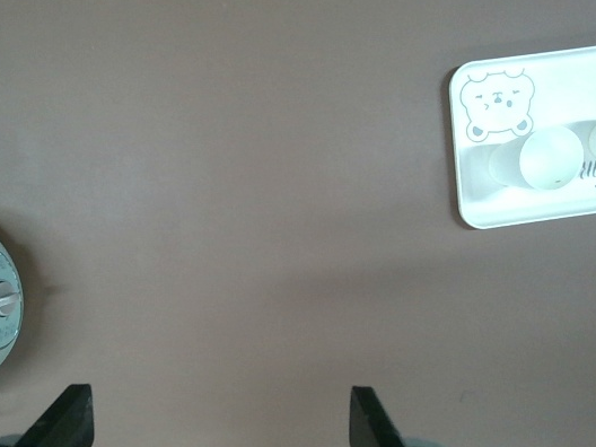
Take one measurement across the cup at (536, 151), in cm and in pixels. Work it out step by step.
True size ≈ 6.7 cm
Edges: (536, 131), (536, 189)
Apparent size = 189 − 131 = 58 px
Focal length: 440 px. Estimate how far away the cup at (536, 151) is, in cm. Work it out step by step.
Distance from the camera = focal length × true size / apparent size = 440 × 6.7 / 58 = 50.8 cm
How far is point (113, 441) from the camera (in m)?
0.608
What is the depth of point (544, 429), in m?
0.637
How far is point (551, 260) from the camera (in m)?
0.612
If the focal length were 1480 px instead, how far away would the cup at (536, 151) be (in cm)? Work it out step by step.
Distance from the camera = focal length × true size / apparent size = 1480 × 6.7 / 58 = 171.0 cm
